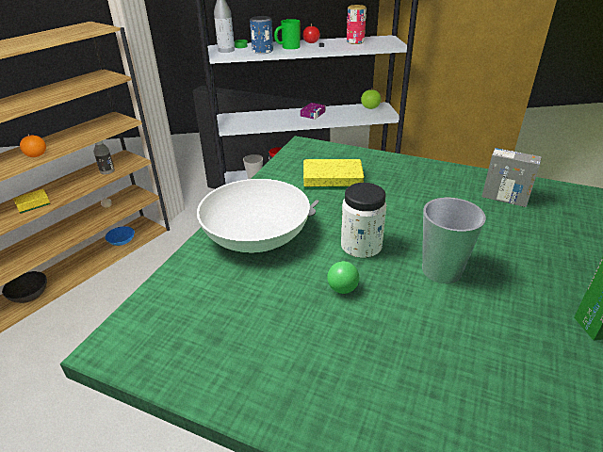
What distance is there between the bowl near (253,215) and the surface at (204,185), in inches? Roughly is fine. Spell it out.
Seventy inches.
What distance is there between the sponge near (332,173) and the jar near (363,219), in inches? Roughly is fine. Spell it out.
Nine inches.
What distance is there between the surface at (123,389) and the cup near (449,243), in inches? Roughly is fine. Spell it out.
Seventeen inches.
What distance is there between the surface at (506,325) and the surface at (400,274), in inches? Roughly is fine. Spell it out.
Six inches.
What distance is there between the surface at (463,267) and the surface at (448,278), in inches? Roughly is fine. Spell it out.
One inch.
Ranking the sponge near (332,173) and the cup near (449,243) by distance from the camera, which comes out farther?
The sponge.
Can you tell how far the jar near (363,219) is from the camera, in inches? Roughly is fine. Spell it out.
Twenty-five inches.
